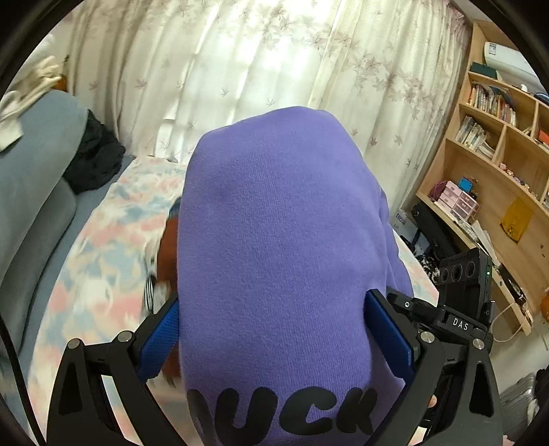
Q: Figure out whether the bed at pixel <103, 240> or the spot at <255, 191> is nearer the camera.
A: the spot at <255, 191>
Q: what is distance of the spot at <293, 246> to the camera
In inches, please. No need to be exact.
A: 4in
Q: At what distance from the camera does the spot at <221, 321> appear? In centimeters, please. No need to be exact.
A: 9cm
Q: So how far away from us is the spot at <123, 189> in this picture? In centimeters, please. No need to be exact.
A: 63cm
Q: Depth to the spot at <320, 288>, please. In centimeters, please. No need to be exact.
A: 9cm
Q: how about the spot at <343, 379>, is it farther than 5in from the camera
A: nope
